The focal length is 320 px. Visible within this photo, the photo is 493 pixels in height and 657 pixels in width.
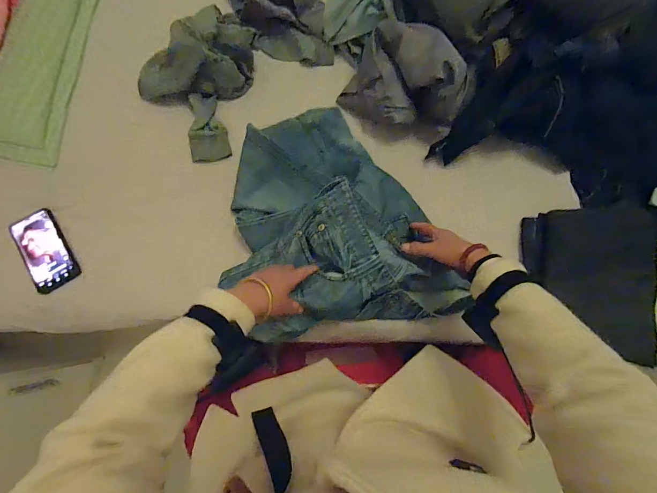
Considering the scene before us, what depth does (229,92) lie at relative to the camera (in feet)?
2.19

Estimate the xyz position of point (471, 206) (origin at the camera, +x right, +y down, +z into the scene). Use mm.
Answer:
(297, -83, 671)

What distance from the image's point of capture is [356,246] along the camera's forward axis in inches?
20.59

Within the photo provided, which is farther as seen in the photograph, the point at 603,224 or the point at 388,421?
the point at 603,224

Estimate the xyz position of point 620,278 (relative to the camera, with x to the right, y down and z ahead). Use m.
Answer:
(0.554, 0.060, 0.613)

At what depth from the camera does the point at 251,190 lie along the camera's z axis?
606 millimetres

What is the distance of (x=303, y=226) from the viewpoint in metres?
0.54

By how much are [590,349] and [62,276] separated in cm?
80.3

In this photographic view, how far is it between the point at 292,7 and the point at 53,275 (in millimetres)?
717

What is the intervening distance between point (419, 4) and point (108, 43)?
626 mm

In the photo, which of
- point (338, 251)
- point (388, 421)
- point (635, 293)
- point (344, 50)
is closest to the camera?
point (388, 421)

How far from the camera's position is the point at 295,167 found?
0.62 m

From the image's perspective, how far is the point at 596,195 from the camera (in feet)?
2.12

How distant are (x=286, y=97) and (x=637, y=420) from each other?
736 mm

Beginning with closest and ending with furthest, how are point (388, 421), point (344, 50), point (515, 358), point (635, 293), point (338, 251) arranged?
point (515, 358) < point (388, 421) < point (338, 251) < point (635, 293) < point (344, 50)

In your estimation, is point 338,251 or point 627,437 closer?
point 627,437

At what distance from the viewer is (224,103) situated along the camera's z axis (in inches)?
26.52

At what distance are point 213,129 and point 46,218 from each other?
0.36 metres

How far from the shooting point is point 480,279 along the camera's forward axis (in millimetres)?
439

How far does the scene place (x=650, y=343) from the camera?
1.856ft

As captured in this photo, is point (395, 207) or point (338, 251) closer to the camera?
point (338, 251)

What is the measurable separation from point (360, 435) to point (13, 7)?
3.137 ft

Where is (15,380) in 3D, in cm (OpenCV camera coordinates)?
(-70.1, 29.9, 72.3)
